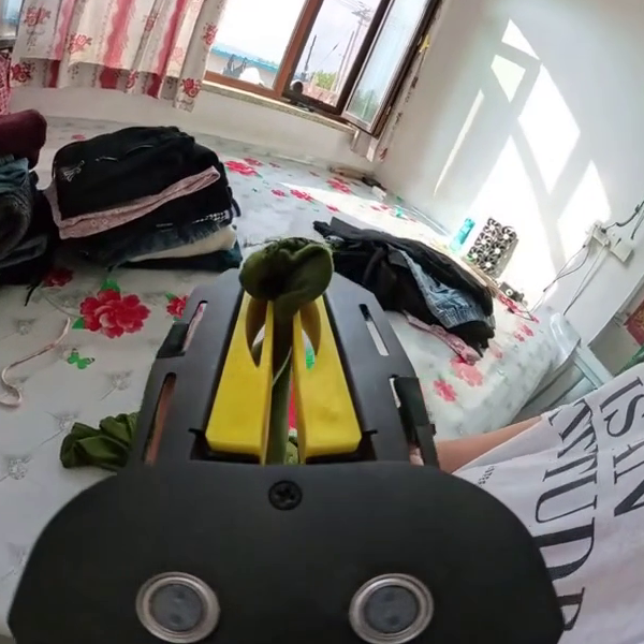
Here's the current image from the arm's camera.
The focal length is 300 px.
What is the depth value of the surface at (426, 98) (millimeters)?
2155
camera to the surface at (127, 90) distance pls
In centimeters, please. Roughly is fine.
127
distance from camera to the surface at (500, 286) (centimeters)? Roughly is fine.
204
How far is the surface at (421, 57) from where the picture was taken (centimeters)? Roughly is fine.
175
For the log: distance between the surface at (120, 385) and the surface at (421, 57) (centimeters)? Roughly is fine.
284
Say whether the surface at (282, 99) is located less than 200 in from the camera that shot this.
Yes
